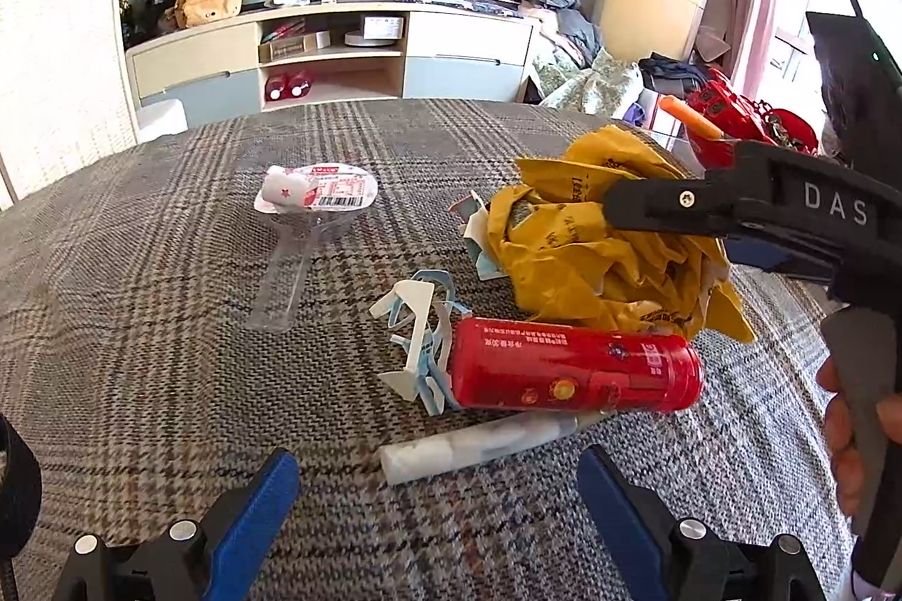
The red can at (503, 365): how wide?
~27 millimeters
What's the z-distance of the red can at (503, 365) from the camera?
~109 millimeters
